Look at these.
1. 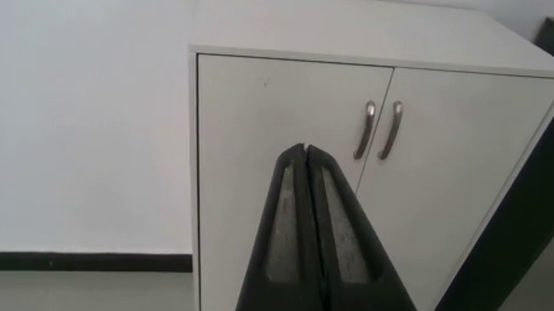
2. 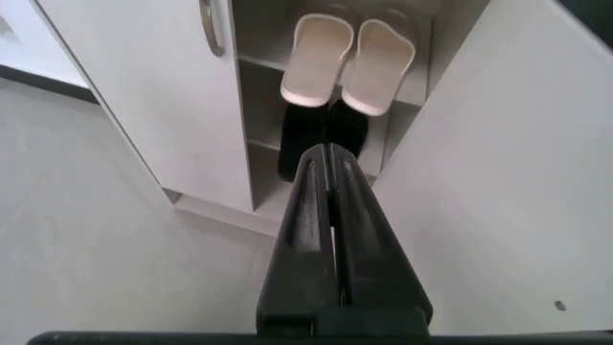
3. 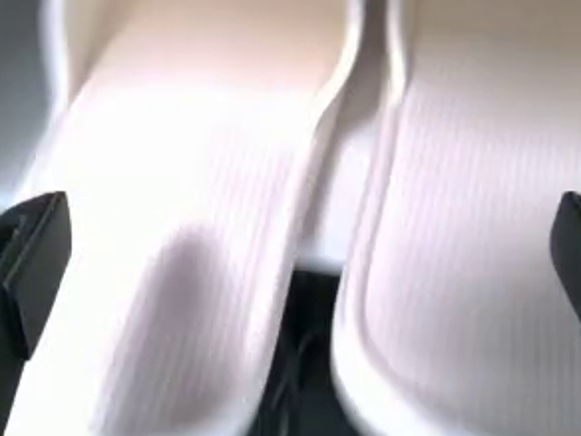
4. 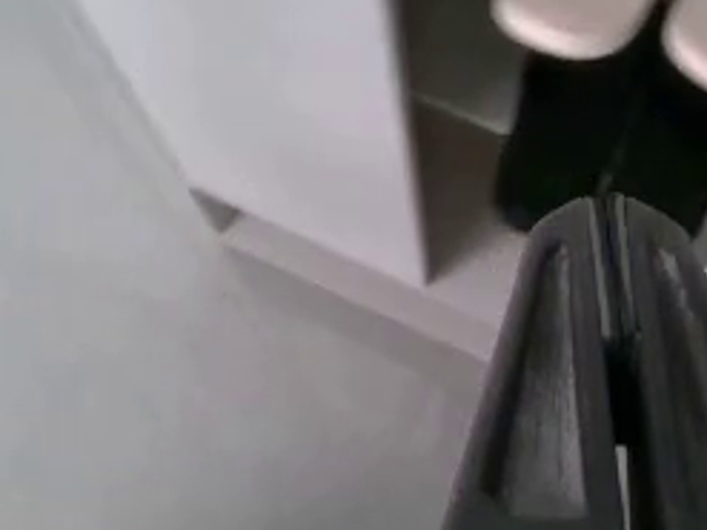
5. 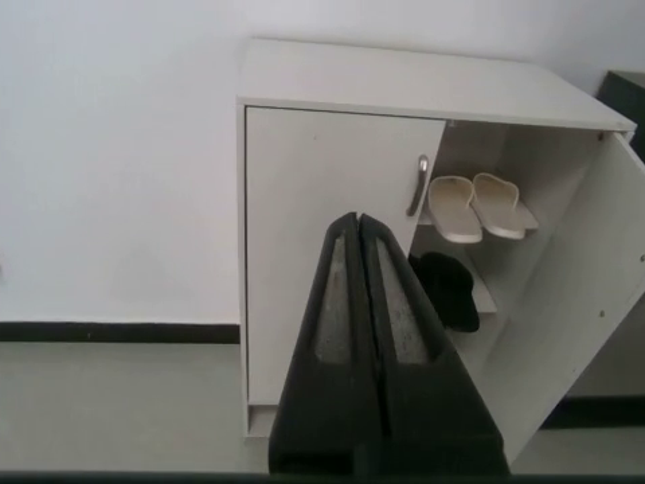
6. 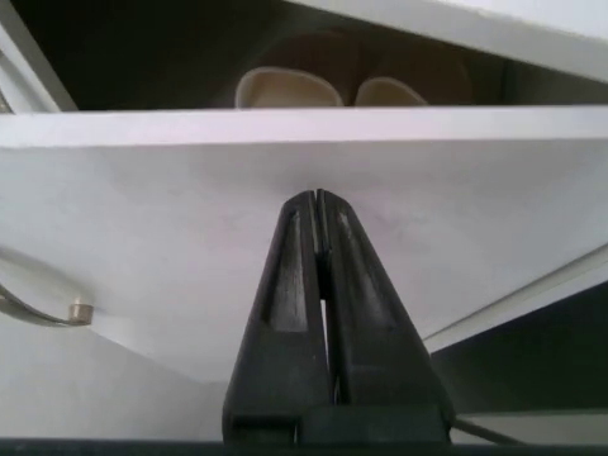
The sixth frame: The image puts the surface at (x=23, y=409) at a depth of 91.1cm.
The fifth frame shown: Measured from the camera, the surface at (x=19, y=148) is 78.8cm away.
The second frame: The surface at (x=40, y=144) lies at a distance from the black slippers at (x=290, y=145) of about 97.3cm.
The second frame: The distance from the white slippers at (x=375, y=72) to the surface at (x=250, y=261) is 78.2cm.
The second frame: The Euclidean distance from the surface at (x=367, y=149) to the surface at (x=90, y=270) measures 96.8cm.
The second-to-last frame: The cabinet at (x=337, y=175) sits 55.2cm from the camera.
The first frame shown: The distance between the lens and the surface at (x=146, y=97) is 79.7cm.
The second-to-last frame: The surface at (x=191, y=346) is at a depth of 109.3cm.
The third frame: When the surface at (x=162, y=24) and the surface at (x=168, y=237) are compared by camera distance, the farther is the surface at (x=162, y=24).
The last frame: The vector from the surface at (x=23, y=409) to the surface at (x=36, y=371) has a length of 8.3cm.
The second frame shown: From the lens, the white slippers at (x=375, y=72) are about 48.6cm away.
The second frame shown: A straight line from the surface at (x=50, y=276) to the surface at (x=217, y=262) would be 52.9cm long.
